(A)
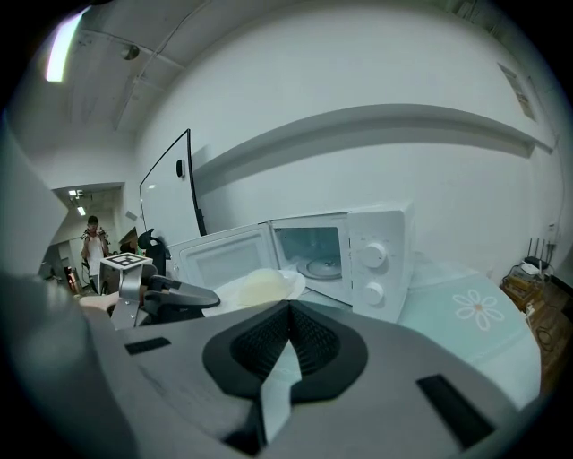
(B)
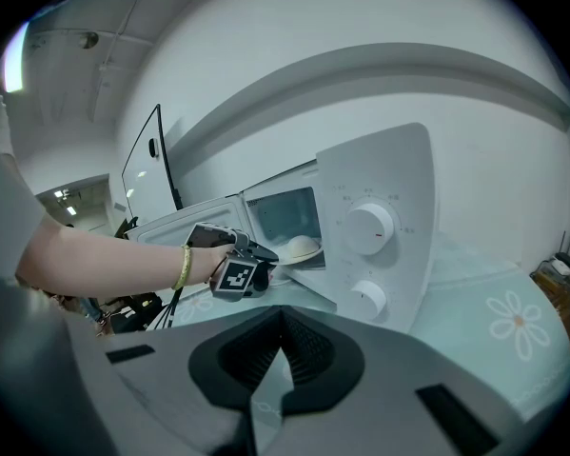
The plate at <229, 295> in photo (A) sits 0.21 m from the camera.
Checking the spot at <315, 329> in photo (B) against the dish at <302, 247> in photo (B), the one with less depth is the spot at <315, 329> in photo (B).
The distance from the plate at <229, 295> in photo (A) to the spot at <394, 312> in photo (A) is 0.31 m.
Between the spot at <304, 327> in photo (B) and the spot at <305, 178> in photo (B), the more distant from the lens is the spot at <305, 178> in photo (B).
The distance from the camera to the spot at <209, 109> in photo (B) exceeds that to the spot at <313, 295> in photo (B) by 0.27 m.
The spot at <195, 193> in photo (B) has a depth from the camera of 0.98 m.
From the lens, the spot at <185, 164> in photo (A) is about 0.70 m away.
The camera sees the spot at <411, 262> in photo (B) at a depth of 0.09 m.
